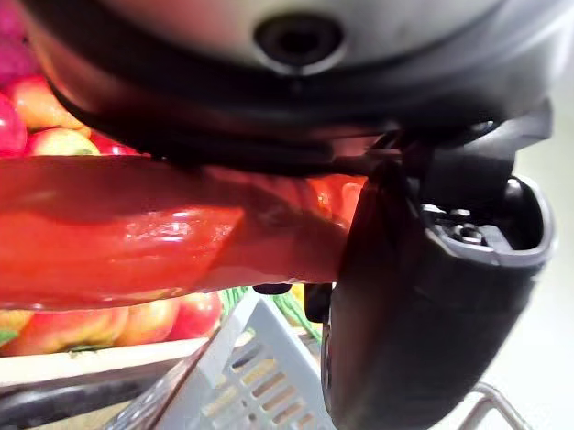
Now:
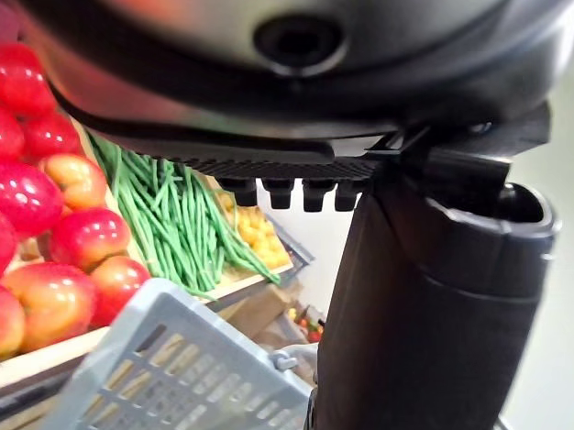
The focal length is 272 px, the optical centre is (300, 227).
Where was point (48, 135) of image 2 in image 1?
hidden
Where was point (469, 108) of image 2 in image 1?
on the gripper
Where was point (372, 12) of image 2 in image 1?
on the gripper
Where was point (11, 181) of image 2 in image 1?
hidden
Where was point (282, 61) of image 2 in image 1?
on the gripper
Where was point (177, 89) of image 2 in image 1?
on the gripper
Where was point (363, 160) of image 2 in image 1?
on the gripper
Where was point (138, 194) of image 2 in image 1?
hidden
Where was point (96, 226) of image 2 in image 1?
hidden
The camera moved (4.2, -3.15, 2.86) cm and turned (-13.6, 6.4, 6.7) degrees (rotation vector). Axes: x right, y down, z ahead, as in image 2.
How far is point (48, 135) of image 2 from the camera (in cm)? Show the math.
Match in image 1: hidden, so can't triangulate
Depth by eye ≈ 31.3 cm
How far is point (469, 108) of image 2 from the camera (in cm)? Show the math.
Match in image 1: it moves with the camera, so can't triangulate
Depth by eye ≈ 4.7 cm
